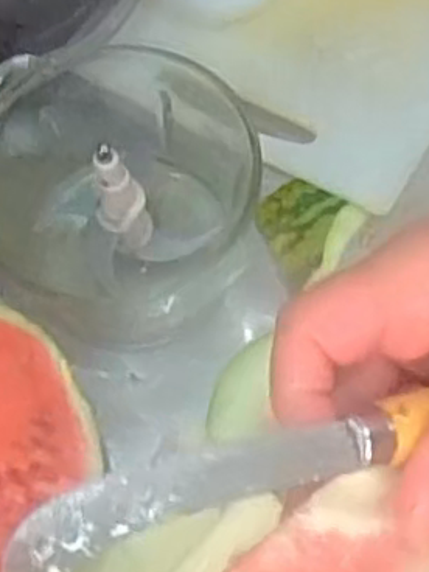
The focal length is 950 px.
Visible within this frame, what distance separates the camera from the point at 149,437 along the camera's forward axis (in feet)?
2.02

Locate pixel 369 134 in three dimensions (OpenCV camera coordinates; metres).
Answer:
(0.109, -0.107, 0.672)

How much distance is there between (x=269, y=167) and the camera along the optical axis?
676 millimetres

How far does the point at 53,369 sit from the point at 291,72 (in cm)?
28.4

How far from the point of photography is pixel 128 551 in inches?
20.57

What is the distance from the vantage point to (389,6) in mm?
705

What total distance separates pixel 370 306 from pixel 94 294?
38.2 centimetres

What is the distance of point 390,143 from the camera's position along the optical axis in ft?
2.20

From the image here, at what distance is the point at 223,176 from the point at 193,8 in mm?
136

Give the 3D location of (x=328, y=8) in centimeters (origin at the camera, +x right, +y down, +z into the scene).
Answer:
(8.5, -20.6, 70.7)

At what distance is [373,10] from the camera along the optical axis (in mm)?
701

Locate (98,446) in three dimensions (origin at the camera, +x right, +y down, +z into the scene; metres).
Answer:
(-0.067, 0.093, 0.547)

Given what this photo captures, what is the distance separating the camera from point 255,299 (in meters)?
0.64

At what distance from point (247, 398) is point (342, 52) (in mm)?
270

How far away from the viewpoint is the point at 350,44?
0.69 m

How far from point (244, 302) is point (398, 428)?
35.6cm

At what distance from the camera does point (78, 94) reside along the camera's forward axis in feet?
2.33
